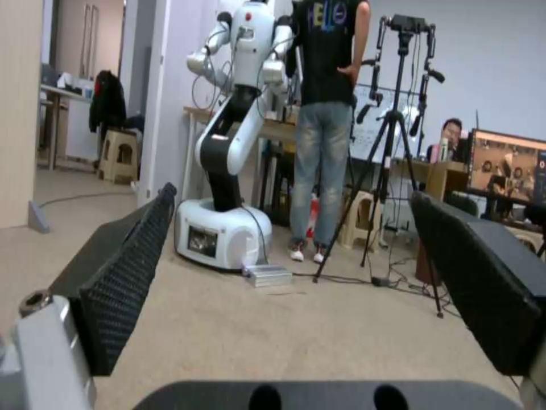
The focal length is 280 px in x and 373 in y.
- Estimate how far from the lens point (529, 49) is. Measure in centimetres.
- It's roughly 353.5 cm from the lens.
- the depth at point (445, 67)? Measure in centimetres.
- The depth is 382.4 cm.
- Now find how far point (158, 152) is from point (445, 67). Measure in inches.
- Estimated: 150.8 in.
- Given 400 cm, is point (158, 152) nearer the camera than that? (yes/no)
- Yes
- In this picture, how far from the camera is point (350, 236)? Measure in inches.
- Around 93.2 in.
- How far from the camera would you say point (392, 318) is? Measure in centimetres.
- Depth: 128.4 cm.
